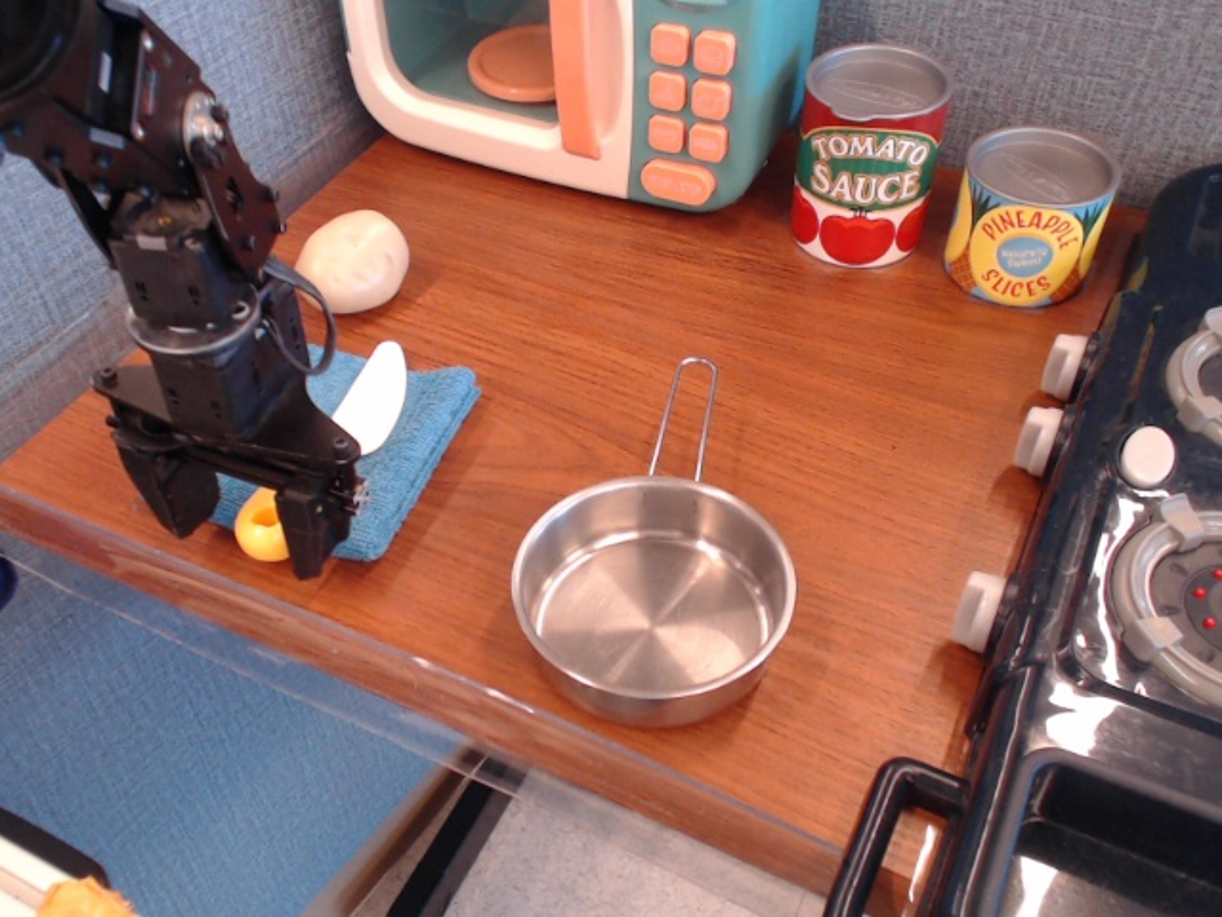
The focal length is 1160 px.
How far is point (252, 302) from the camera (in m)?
0.369
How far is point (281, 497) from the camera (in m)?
0.395
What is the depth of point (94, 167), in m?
0.305
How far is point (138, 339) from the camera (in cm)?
35.6
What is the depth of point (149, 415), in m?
0.401
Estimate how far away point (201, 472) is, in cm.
44.3
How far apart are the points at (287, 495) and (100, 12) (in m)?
0.168
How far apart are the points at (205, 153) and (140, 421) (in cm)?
13.2
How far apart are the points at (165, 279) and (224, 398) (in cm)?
4.5
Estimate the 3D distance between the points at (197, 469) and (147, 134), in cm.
17.5
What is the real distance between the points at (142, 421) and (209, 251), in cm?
9.7
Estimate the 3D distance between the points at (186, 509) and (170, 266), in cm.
12.8
